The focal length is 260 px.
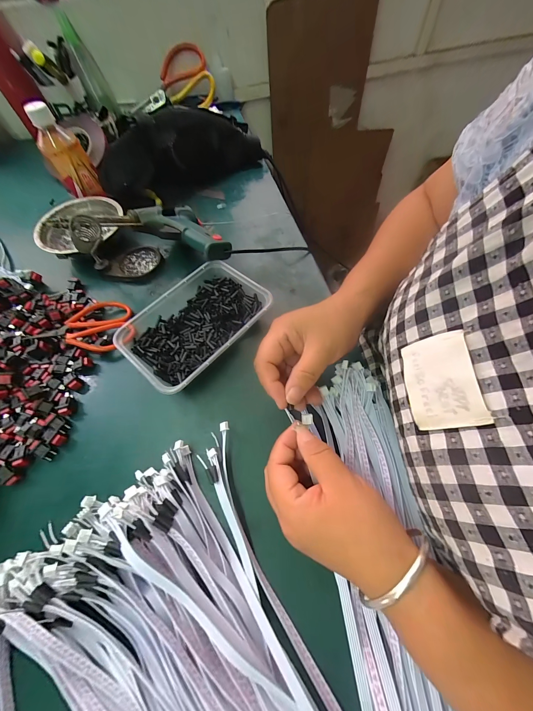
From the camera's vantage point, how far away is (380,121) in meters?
0.677

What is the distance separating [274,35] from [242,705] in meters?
0.876

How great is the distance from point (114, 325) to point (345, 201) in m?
0.862

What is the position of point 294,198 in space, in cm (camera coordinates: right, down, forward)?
(8.8, -49.3, 82.2)

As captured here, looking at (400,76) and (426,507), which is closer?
(426,507)

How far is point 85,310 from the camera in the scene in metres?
0.343

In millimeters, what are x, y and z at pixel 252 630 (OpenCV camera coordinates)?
(-10, 199, 190)

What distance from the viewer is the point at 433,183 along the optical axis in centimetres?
28.7

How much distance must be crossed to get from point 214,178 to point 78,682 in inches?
25.59

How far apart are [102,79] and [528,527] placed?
89.8 centimetres

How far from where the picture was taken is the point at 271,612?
201 mm

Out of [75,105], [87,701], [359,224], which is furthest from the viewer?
[359,224]

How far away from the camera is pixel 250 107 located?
59.7 centimetres

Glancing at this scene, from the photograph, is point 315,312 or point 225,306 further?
point 225,306

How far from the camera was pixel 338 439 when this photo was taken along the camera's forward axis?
0.243m

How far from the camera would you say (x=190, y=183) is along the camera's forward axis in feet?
1.563

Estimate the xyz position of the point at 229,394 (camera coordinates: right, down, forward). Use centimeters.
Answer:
(-4.2, 4.4, 29.8)

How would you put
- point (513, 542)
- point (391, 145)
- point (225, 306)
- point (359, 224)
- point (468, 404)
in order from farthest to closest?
point (359, 224)
point (391, 145)
point (225, 306)
point (468, 404)
point (513, 542)

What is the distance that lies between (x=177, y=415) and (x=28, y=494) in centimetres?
15.5

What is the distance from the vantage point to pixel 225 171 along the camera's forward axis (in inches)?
19.67

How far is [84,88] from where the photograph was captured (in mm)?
518
